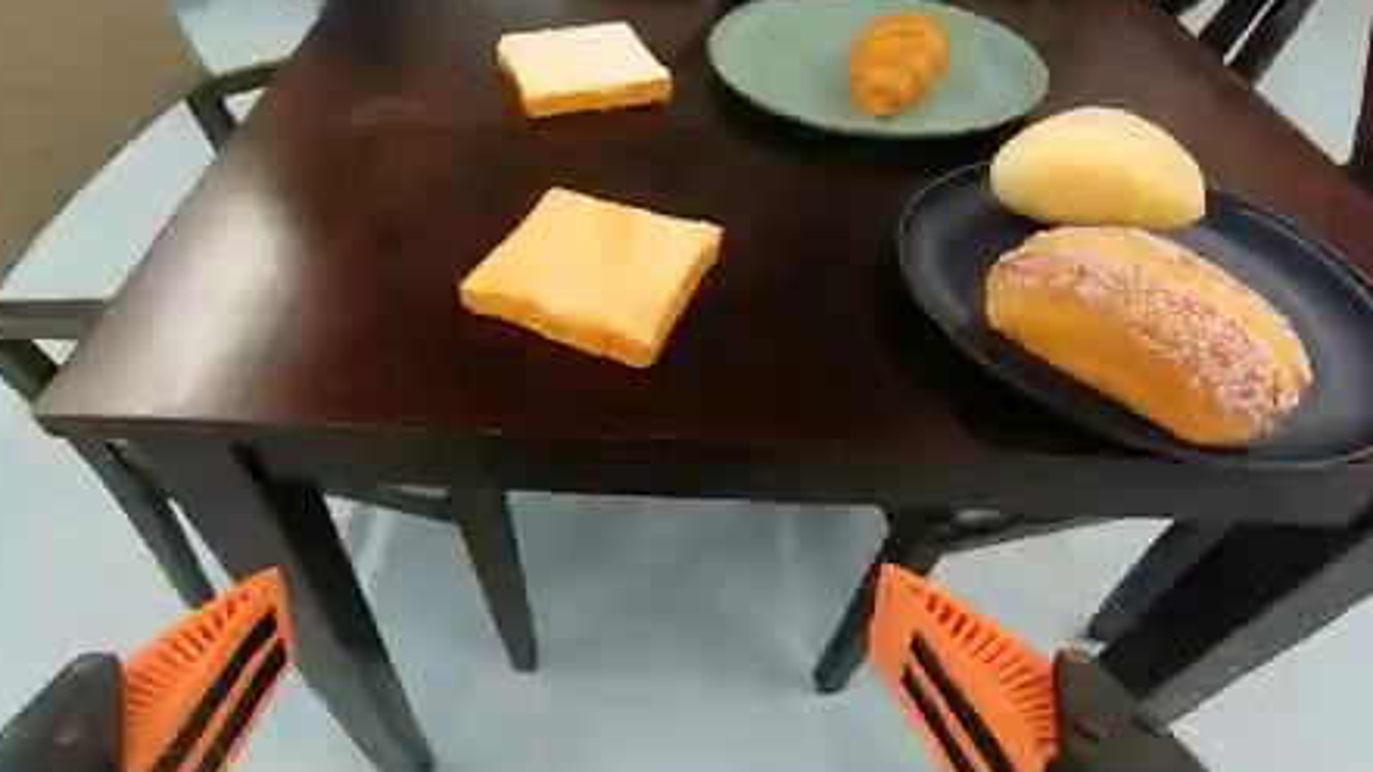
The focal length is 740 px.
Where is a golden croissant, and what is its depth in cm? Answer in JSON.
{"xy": [898, 60], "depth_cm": 53.1}
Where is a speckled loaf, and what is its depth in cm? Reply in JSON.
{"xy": [1153, 328], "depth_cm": 32.5}
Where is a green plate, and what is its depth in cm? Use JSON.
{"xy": [770, 73], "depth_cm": 58.4}
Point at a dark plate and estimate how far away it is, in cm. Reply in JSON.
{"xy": [1368, 378], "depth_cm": 36.1}
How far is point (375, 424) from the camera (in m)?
0.354
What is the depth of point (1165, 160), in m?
0.408
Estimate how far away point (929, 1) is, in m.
0.701
